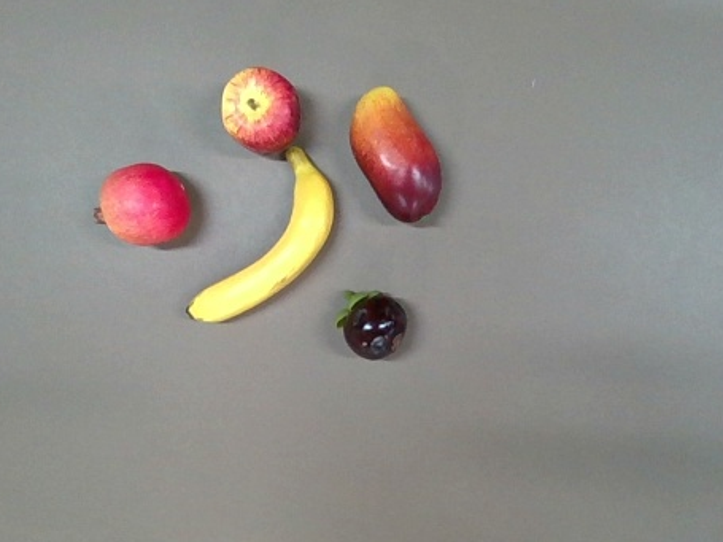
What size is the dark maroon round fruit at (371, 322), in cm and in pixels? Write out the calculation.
Physical size ≈ 6.3 cm
Edge pixels: (361, 357), (382, 292)
Apparent size = sqrt((382 - 361)^2 + (357 - 292)^2) = 68 px
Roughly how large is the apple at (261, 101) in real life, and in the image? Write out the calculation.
Physical size ≈ 7.1 cm
Edge pixels: (261, 67), (261, 153)
Apparent size = 153 - 67 = 86 px
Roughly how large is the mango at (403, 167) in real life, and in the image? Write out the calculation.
Physical size ≈ 11.8 cm
Edge pixels: (360, 97), (430, 211)
Apparent size = sqrt((430 - 360)^2 + (211 - 97)^2) = 134 px
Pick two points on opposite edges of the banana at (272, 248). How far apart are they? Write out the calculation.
Physical size ≈ 16.3 cm
Edge pixels: (228, 319), (320, 172)
Apparent size = sqrt((320 - 228)^2 + (319 - 172)^2) = 173 px
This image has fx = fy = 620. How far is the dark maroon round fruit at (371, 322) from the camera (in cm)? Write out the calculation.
Distance from the camera = focal length * physical size / apparent size = 620 * 6.3 / 68 = 57.4 cm
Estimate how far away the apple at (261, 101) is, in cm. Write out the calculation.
Distance from the camera = focal length * physical size / apparent size = 620 * 7.1 / 86 = 51.2 cm
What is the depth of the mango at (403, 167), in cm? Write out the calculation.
Distance from the camera = focal length * physical size / apparent size = 620 * 11.8 / 134 = 54.6 cm
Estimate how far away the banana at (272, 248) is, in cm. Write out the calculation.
Distance from the camera = focal length * physical size / apparent size = 620 * 16.3 / 173 = 58.4 cm
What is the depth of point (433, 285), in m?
0.598
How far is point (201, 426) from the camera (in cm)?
63.5
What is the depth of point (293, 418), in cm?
62.6
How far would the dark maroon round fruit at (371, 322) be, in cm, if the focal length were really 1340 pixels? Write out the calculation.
Distance from the camera = focal length * physical size / apparent size = 1340 * 6.3 / 68 = 124.1 cm
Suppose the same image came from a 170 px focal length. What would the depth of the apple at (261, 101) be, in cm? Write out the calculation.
Distance from the camera = focal length * physical size / apparent size = 170 * 7.1 / 86 = 14.0 cm
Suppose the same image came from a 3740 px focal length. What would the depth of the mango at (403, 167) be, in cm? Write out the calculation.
Distance from the camera = focal length * physical size / apparent size = 3740 * 11.8 / 134 = 329.3 cm
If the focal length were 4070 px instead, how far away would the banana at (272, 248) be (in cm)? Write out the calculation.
Distance from the camera = focal length * physical size / apparent size = 4070 * 16.3 / 173 = 383.5 cm
